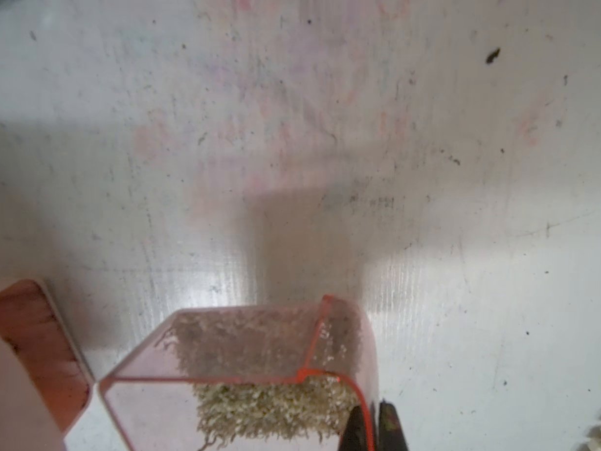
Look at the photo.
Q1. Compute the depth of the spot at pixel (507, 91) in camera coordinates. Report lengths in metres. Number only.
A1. 0.113

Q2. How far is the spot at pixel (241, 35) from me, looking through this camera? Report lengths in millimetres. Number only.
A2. 118

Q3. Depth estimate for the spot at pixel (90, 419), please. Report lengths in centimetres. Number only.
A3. 16.2

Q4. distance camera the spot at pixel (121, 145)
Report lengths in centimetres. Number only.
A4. 12.9

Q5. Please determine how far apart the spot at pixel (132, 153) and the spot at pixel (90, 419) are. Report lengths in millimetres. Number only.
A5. 112

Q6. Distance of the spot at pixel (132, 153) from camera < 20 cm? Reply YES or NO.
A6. YES

